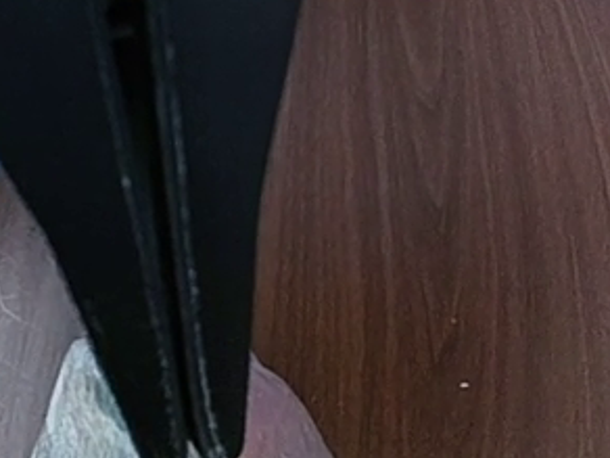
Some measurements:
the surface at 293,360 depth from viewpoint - 38.4 cm
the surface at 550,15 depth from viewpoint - 54.2 cm
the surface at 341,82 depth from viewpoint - 47.1 cm
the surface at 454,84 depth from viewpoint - 48.9 cm
